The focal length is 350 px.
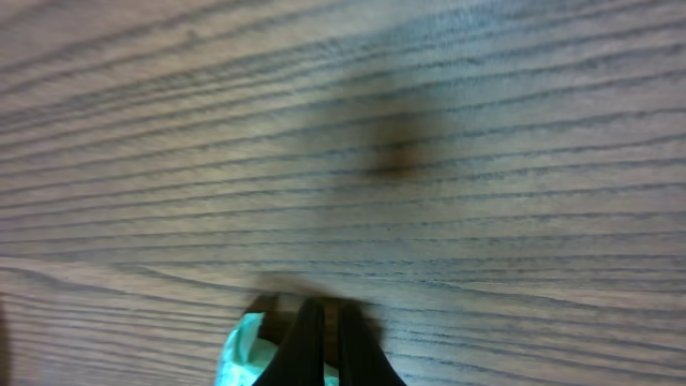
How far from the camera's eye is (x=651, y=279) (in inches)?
5.10

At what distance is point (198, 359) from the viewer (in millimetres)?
170

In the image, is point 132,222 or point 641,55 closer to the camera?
point 641,55

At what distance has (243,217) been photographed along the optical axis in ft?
0.494

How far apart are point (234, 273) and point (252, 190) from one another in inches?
1.59

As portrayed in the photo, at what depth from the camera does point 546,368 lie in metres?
0.143

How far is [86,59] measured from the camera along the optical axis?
0.148 meters

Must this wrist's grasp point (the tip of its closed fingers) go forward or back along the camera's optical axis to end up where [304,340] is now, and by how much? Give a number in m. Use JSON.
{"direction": "back", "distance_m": 0.025}

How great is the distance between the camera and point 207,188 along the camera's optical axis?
0.494 ft

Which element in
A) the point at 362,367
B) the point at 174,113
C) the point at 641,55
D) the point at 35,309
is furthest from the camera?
the point at 35,309

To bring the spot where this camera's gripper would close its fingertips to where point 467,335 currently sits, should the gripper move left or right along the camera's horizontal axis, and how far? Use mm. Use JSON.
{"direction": "right", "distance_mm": 54}

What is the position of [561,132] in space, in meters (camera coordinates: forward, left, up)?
(0.125, -0.080, 0.021)

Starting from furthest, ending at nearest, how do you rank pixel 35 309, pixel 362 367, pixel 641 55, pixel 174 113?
1. pixel 35 309
2. pixel 174 113
3. pixel 641 55
4. pixel 362 367

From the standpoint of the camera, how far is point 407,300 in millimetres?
147

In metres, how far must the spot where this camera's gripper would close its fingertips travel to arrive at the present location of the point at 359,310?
0.059

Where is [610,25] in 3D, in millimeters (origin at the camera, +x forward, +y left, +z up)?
(116, -91, 56)

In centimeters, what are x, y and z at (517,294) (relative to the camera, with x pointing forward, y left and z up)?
(13.9, -7.1, -4.1)

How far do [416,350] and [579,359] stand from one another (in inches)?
2.56

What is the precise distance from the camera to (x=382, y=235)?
143 mm

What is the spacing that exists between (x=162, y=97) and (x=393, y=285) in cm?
12.6

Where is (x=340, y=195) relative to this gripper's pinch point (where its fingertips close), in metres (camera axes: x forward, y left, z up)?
(0.047, 0.000, 0.033)

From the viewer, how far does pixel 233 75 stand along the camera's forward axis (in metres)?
0.139

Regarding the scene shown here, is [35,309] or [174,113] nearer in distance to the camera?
[174,113]

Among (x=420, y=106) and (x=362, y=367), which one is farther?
(x=420, y=106)

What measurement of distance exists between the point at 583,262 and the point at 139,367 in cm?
21.1

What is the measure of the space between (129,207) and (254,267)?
0.065 meters

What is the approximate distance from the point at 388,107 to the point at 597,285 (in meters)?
0.106
